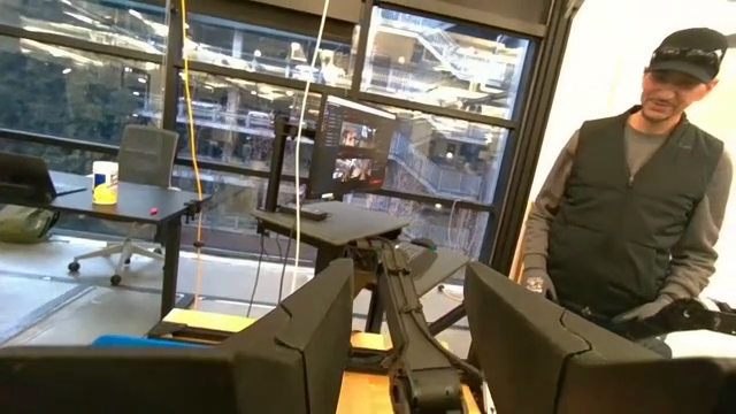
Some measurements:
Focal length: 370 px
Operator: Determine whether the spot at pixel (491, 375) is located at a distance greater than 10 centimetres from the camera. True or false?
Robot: False.
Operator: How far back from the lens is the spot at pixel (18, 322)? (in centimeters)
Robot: 193.5
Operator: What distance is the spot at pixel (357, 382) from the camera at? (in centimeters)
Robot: 72.7
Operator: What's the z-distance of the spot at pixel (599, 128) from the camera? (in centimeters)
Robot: 113.3
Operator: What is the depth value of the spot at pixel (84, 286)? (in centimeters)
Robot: 235.3
